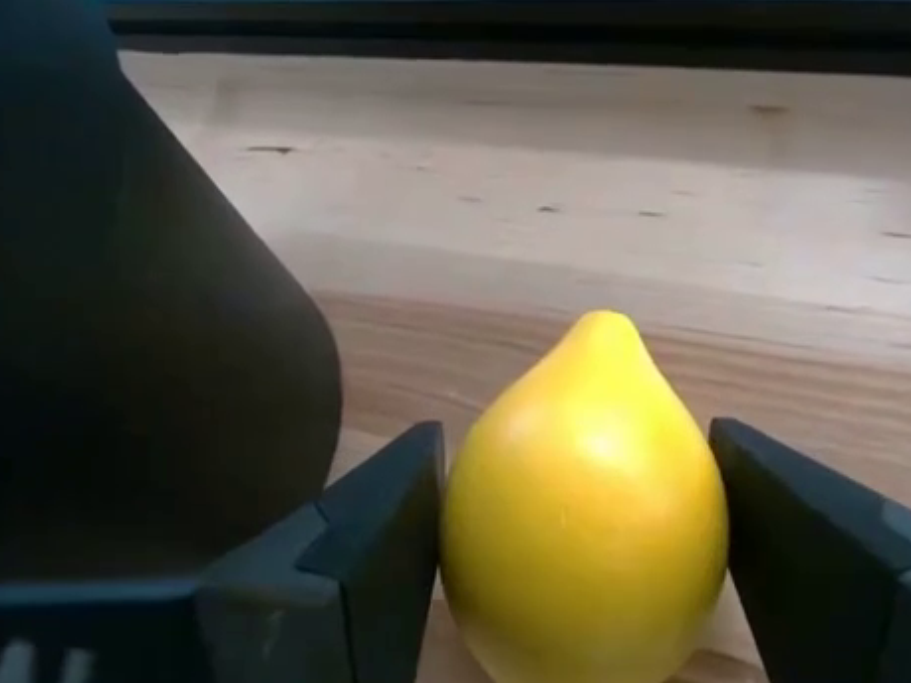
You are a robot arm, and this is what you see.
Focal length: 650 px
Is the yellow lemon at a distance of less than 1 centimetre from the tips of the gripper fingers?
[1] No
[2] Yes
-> [1]
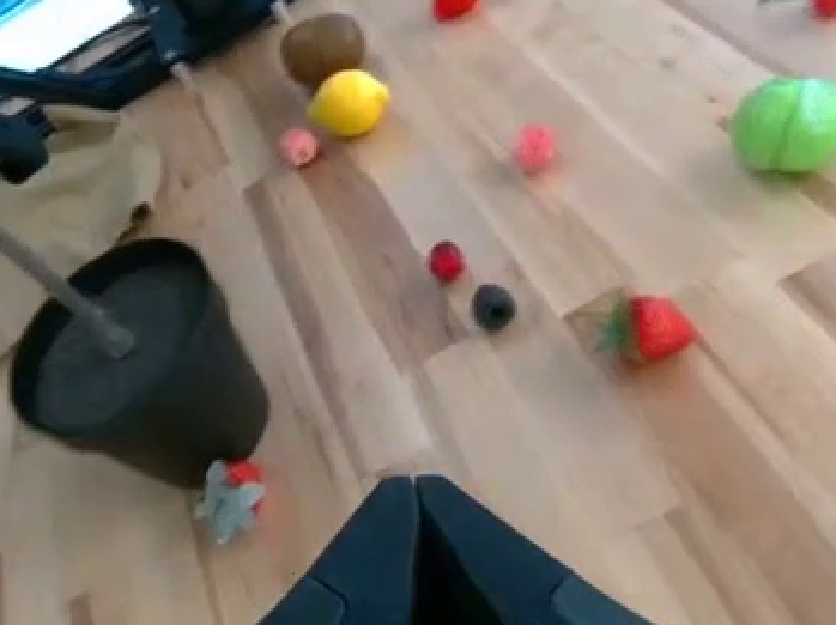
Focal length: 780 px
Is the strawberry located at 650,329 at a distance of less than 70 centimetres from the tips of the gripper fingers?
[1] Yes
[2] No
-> [1]
